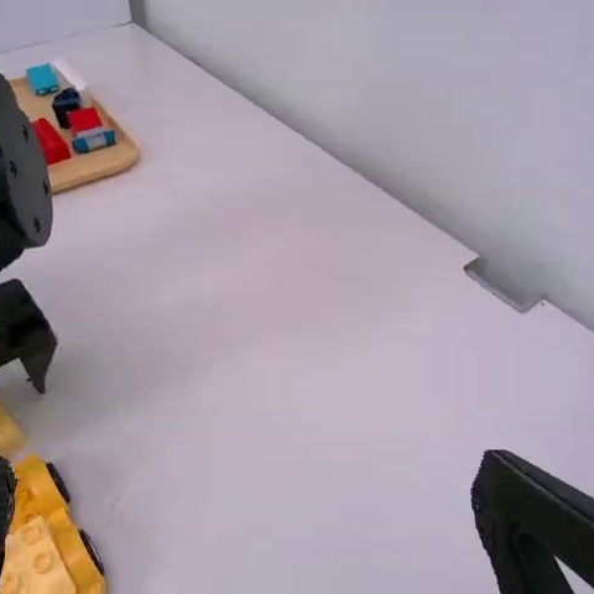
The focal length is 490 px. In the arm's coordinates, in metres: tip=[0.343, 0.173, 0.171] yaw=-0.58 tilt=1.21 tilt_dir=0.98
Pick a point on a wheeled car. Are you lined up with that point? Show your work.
Wheeled car: pixel (55, 535)
Going straight down, the gripper lands: below the image
Offset right in the image: about -0.098 m
Offset up in the image: about 0.046 m
Image right, in the arm's axes = (cos(yaw), sin(yaw)) = (cos(-0.58), sin(-0.58)) = (0.836, -0.548)
Image up, in the arm's axes = (-sin(yaw), cos(yaw)) = (0.548, 0.836)
Move = offset right * image right + offset up * image up = -0.098 * (0.836, -0.548) + 0.046 * (0.548, 0.836) = (-0.057, 0.092) m
Goal = tip + move = (0.343, 0.173) + (-0.057, 0.092) = (0.286, 0.265) m
Length of the move = sqrt((-0.057)^2 + 0.092^2) = 0.108 m
Lined up (within 0.02 m)? 0.108 >= 0.02, so no
